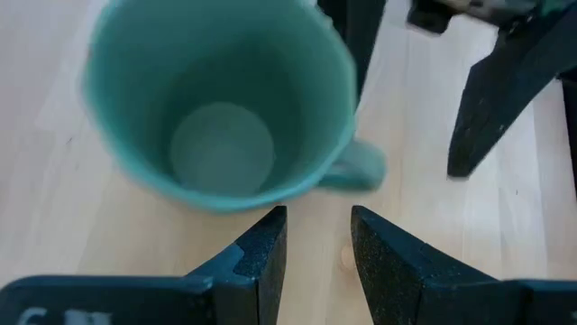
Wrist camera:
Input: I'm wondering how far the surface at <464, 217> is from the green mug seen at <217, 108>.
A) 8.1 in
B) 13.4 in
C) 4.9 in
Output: A
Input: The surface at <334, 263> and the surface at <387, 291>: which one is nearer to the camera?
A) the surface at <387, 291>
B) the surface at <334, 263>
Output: A
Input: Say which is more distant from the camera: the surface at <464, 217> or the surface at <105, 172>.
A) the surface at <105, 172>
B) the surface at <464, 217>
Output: B
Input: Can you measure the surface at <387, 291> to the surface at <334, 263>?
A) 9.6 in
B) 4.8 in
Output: B
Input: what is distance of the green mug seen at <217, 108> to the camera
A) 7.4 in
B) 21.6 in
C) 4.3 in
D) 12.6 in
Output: A
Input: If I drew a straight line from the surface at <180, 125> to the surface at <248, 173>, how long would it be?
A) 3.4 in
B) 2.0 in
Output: B
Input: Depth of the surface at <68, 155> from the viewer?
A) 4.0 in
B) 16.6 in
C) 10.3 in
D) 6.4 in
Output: D
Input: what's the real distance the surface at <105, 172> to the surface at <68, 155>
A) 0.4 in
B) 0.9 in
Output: B
